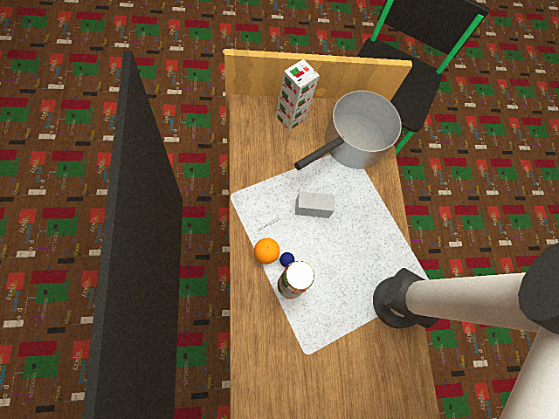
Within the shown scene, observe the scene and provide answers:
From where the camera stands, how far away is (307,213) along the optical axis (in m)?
1.035

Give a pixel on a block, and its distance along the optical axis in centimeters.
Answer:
(314, 204), 100.3 centimeters

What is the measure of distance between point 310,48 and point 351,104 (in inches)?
59.53

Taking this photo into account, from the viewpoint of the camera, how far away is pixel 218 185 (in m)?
2.061

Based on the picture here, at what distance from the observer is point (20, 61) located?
217.9 centimetres

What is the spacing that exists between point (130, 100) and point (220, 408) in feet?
4.500

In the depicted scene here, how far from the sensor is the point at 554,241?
2180 millimetres

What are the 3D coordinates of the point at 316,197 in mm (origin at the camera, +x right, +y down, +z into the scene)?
(101, -32, 1010)

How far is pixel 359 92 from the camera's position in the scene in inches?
42.71

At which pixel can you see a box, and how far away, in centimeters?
[296, 93], 98.4 centimeters

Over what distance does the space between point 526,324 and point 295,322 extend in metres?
0.576

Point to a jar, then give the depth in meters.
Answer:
(295, 279), 0.837 meters

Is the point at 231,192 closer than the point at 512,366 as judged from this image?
Yes

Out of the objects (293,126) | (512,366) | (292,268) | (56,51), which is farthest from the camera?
(56,51)

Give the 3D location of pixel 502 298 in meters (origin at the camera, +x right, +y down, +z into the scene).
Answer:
(0.303, 0.121, 0.498)

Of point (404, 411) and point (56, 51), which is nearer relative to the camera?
point (404, 411)

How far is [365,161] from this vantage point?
42.22 inches

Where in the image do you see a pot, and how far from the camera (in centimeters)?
[360, 129], 116.9 centimeters

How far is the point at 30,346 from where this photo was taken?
170.5 cm

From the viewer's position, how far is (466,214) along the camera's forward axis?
217.4cm

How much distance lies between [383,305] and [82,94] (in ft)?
6.613
